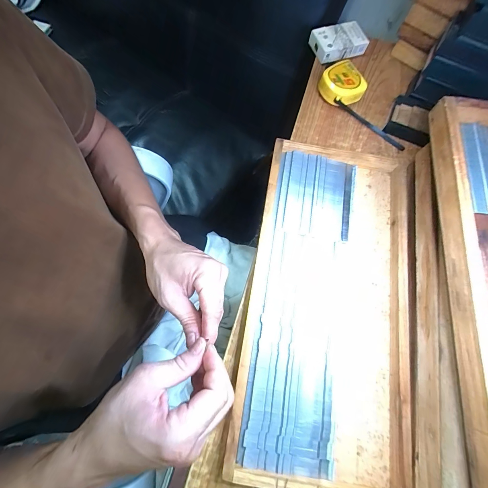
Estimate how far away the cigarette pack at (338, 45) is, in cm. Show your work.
Edge pixels: (311, 48), (366, 35)
True size: about 10.1 cm
Apparent size = sqrt((366 - 311)^2 + (48 - 35)^2) = 57 px
Focal length: about 270 px
Depth = focal length * true size / apparent size = 270 * 10.1 / 57 = 47.8 cm
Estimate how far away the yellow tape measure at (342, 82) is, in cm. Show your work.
Edge pixels: (317, 84), (367, 84)
True size: about 8.3 cm
Apparent size = 367 - 317 = 50 px
Depth = focal length * true size / apparent size = 270 * 8.3 / 50 = 44.8 cm
